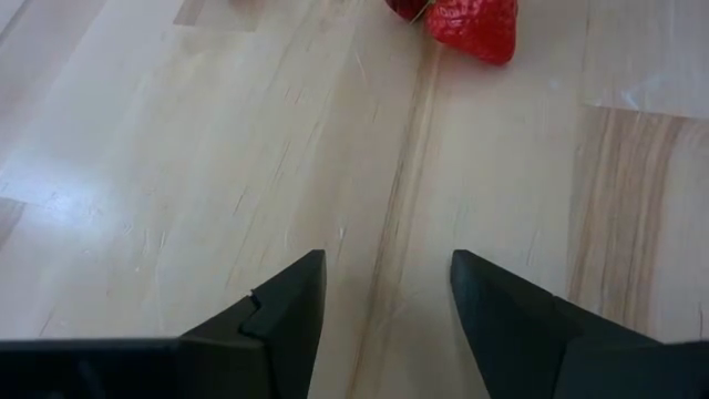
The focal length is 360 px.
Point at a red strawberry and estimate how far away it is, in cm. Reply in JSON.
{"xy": [471, 23], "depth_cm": 11.8}
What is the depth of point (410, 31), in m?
0.146
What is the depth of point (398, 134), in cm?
13.1
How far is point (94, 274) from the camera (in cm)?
12.8
